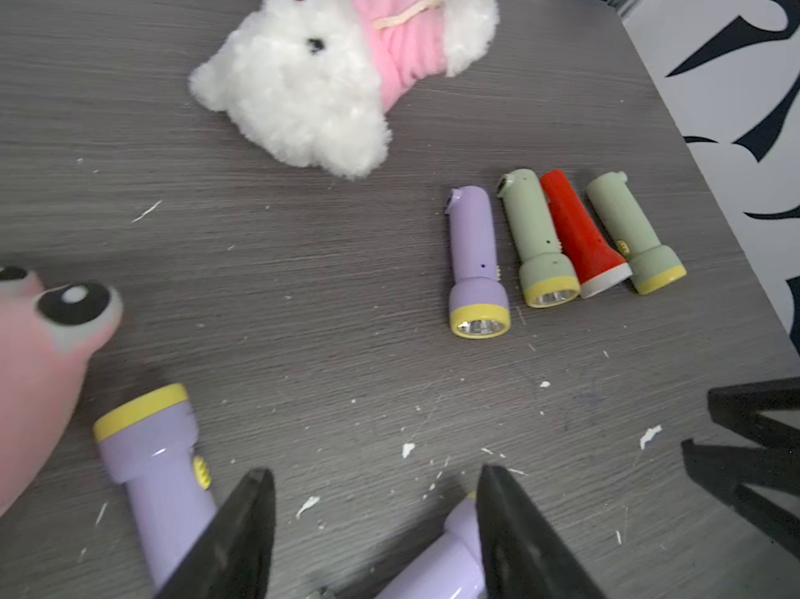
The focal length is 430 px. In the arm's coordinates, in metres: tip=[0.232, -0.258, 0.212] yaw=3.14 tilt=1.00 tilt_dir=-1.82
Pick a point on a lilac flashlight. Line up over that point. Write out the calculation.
Lilac flashlight: pixel (479, 295)
Where the gripper would land: (254, 491)
Offset right in the image ≈ 0.144 m
Offset up in the image ≈ 0.121 m
Image right, in the arm's axes = (cos(yaw), sin(yaw)) = (cos(3.14), sin(3.14)) = (-1.000, 0.002)
Image up, in the arm's axes = (-sin(yaw), cos(yaw)) = (-0.002, -1.000)
Move = offset right × image right + offset up × image up = 0.144 × (-1.000, 0.002) + 0.121 × (-0.002, -1.000) = (-0.144, -0.121) m
Target = tip + move = (0.232, -0.258) + (-0.144, -0.121) = (0.088, -0.379) m
Distance to move = √((-0.144)² + (-0.121)²) = 0.188 m
Already lined up (within 0.02 m)? 0.188 ≥ 0.02, so no
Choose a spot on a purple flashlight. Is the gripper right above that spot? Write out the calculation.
Purple flashlight: pixel (147, 434)
Where the gripper would land: (254, 491)
Offset right in the image ≈ -0.061 m
Offset up in the image ≈ 0.025 m
Image right, in the arm's axes = (cos(yaw), sin(yaw)) = (cos(3.14), sin(3.14)) = (-1.000, 0.002)
Image up, in the arm's axes = (-sin(yaw), cos(yaw)) = (-0.002, -1.000)
Move = offset right × image right + offset up × image up = -0.061 × (-1.000, 0.002) + 0.025 × (-0.002, -1.000) = (0.061, -0.025) m
Target = tip + move = (0.232, -0.258) + (0.061, -0.025) = (0.293, -0.283) m
Distance to move = √(0.061² + (-0.025)²) = 0.066 m
Lined up (within 0.02 m)? 0.066 ≥ 0.02, so no
